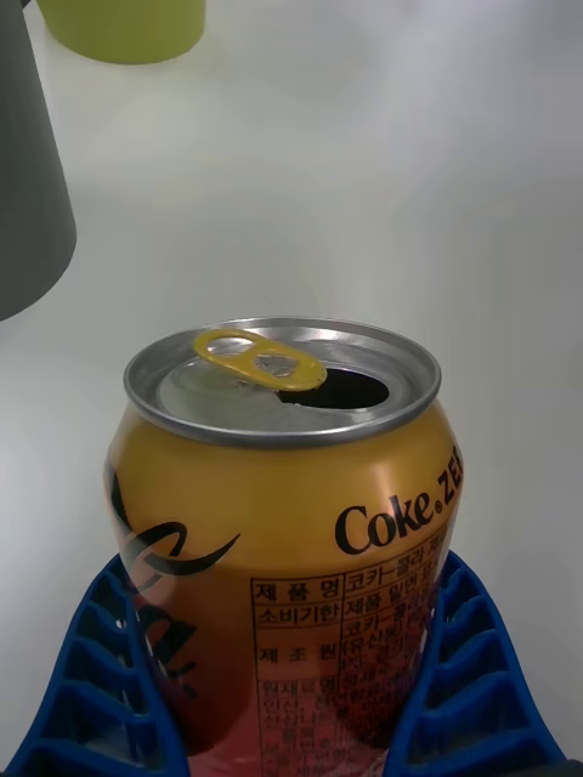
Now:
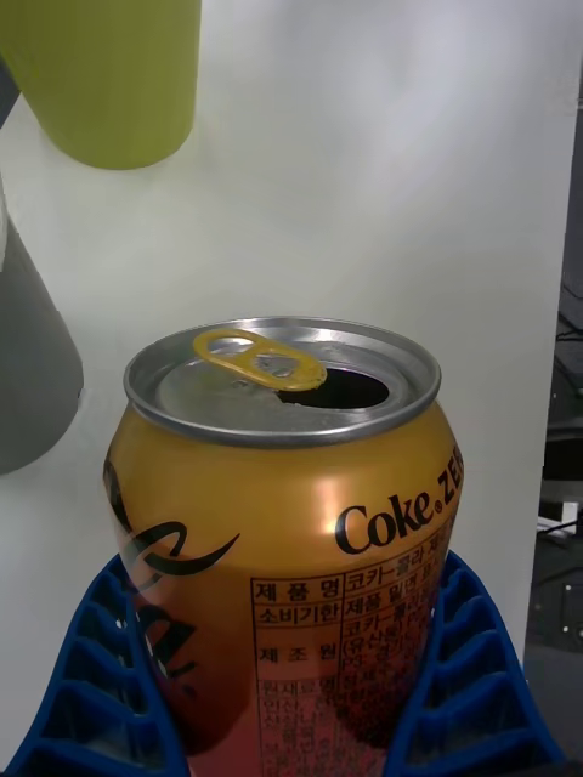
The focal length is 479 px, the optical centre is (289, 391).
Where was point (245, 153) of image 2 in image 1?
[257, 58]
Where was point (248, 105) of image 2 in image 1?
[258, 22]
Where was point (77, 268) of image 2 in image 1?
[74, 141]
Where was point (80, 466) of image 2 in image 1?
[63, 324]
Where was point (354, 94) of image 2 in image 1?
[364, 18]
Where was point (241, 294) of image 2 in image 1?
[255, 170]
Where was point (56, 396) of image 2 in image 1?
[37, 209]
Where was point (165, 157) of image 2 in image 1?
[174, 54]
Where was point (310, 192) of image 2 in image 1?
[325, 90]
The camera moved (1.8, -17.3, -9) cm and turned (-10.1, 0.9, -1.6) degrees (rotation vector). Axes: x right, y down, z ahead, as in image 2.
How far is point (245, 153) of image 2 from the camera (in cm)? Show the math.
Match in image 1: (257, 58)
Lens distortion: small
Corrected for the turn = (257, 58) rotated by (10.1, -0.9, 1.6) degrees = (256, -88)
Parallax in y = -88 - 153 = -241 px
Pixels from centre = -88 - 391 = -479 px
Depth = (focal length × move down - pixels from centre × move ahead) / parallax = (479 × (-17.3) - (-479) × (-9)) / (-241) = (-8286.7 - 4311) / (-241) = -12597.7 / (-241) = 52.3 cm
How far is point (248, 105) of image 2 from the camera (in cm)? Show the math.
Match in image 1: (258, 22)
Lens distortion: small
Corrected for the turn = (258, 22) rotated by (10.1, -0.9, 1.6) degrees = (258, -137)
Parallax in y = -137 - 105 = -242 px
Pixels from centre = -137 - 391 = -528 px
Depth = (focal length × move down - pixels from centre × move ahead) / parallax = (479 × (-17.3) - (-528) × (-9)) / (-242) = (-8286.7 - 4752) / (-242) = -13038.7 / (-242) = 53.9 cm
